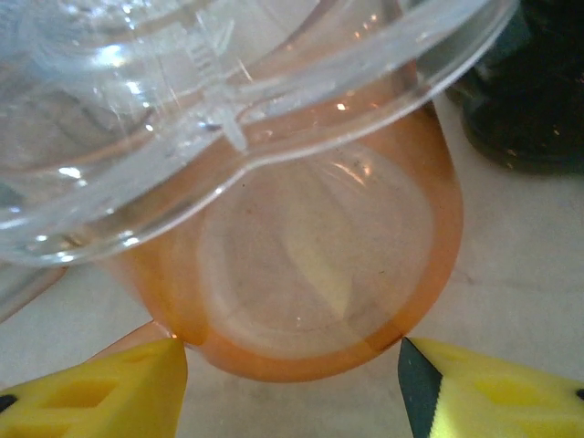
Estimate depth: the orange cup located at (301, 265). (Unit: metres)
0.126 m

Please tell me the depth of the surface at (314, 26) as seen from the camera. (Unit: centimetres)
18.3 cm

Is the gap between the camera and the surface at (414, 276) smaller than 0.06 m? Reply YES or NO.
NO

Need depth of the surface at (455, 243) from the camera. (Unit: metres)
0.112 m

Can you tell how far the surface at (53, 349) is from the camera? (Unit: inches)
5.8 in

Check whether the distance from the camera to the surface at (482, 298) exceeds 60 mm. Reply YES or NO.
YES

